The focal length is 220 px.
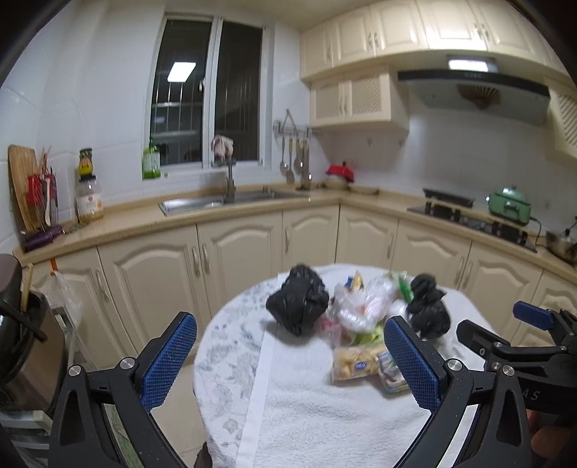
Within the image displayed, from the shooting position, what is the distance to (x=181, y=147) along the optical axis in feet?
4.474

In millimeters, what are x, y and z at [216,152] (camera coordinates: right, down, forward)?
(-406, -535, 1207)

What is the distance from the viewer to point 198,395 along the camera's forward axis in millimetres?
254

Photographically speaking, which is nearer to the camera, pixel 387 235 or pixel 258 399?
pixel 258 399

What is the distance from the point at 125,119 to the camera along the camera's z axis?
1001mm

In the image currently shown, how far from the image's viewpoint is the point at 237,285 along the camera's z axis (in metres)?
1.120

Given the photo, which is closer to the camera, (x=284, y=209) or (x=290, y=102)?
(x=284, y=209)

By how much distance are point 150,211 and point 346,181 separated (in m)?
1.486

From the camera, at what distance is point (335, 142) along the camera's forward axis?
195.1 centimetres

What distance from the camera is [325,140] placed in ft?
6.216

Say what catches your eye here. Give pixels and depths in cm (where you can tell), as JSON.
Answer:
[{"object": "sink", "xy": [216, 202]}, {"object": "dark appliance", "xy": [14, 324]}, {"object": "snack packet", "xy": [355, 364]}, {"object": "black bags", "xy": [299, 304], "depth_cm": 36.3}]

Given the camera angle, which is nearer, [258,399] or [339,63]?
[258,399]

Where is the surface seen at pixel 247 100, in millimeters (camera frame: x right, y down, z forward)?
(-307, -1114, 1505)

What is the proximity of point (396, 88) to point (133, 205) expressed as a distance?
1827mm

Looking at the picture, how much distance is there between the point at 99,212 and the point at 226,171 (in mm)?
870

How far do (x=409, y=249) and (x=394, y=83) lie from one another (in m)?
1.094

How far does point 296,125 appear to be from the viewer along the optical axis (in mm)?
1699

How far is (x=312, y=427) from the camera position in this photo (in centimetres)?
21.9
